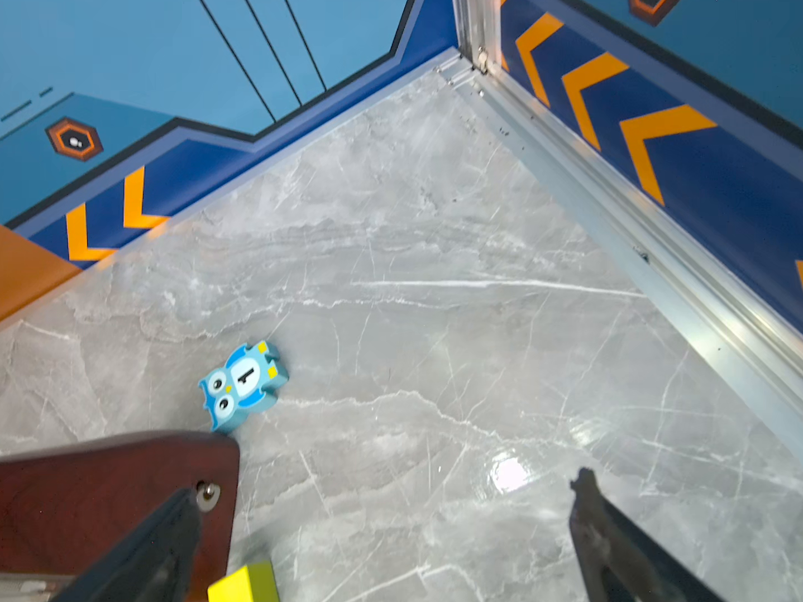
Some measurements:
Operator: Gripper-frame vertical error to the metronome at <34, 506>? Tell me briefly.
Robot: Move 2.8 inches down.
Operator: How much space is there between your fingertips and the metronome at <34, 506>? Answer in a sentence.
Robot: The straight-line distance between the gripper tips and the metronome at <34, 506> is 7.2 inches.
